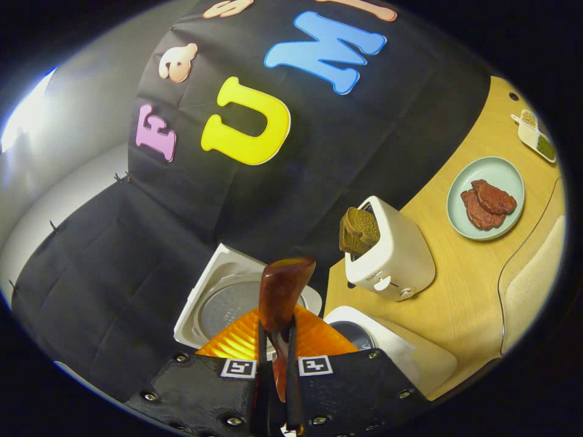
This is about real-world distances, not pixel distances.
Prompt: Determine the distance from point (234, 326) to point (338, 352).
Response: around 6.4 cm

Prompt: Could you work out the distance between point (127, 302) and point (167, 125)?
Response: around 104.3 cm

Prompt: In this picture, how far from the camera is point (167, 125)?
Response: around 68.9 cm

